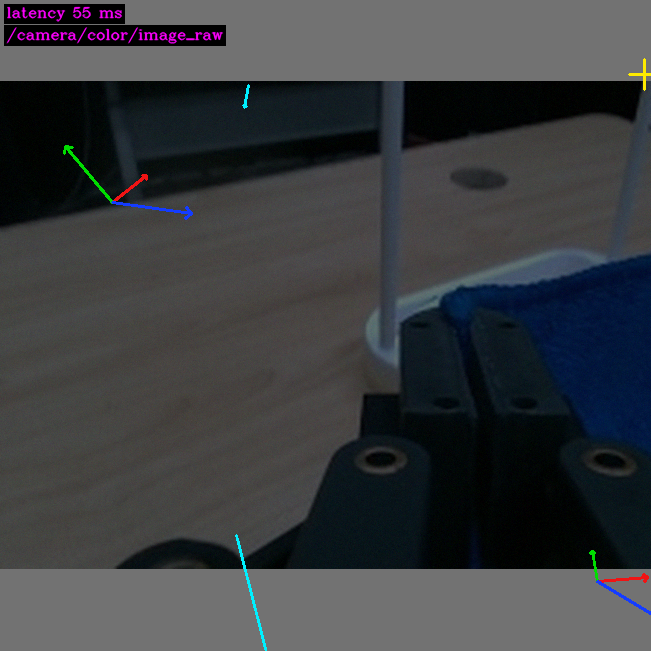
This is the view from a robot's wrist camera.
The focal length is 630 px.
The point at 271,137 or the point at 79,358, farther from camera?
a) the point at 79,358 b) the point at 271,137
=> b
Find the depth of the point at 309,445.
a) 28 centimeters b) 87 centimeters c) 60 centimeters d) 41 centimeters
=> a
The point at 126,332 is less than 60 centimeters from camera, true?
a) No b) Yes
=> b
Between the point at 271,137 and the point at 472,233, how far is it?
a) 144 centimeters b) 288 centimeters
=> a
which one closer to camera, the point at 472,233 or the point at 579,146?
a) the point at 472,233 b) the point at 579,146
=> a
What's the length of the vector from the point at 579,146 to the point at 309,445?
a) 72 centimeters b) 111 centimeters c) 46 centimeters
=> c
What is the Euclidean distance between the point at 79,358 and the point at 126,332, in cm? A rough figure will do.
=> 3 centimeters
